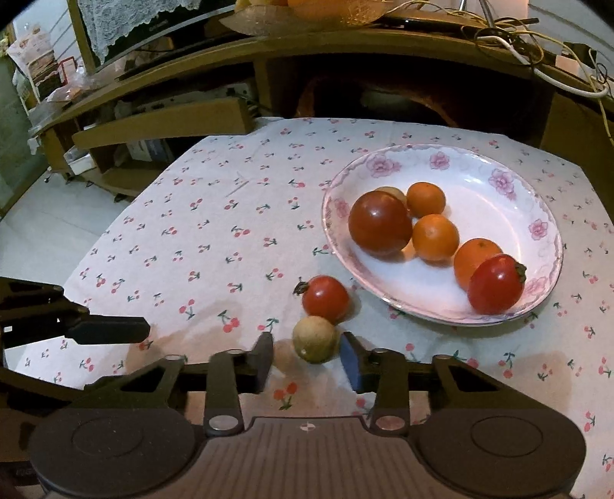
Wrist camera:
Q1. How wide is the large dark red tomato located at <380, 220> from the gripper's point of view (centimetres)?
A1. 4.2 centimetres

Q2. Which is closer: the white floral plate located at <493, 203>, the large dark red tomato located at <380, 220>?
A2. the large dark red tomato

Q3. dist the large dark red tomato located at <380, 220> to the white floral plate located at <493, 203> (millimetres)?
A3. 122 millimetres

